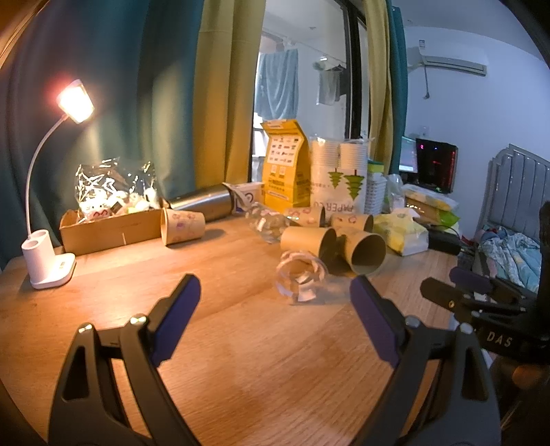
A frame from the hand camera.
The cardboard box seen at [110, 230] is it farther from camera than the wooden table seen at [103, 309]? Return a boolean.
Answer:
true
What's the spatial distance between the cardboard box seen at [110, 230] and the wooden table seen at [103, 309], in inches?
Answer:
7.9 inches
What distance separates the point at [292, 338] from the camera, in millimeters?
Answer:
Estimated at 207 millimeters.
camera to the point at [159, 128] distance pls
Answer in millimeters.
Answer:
It's about 407 millimeters away.
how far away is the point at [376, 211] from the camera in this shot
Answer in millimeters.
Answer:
It's roughly 561 millimeters from the lens.
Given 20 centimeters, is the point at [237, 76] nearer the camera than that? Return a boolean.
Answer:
false
